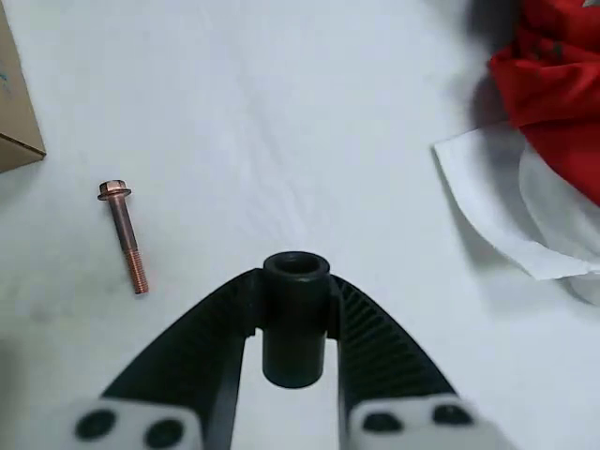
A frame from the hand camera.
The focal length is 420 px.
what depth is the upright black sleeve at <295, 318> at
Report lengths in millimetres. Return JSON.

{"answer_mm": 125}

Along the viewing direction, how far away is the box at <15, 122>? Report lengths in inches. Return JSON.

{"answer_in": 10.2}

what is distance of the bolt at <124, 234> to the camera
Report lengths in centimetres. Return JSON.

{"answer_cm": 27.2}

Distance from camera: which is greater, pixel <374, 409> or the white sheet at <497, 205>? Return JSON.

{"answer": "white sheet at <497, 205>"}

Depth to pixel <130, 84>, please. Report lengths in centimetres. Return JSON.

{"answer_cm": 29.2}

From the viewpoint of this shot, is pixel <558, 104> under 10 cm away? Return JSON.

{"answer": false}

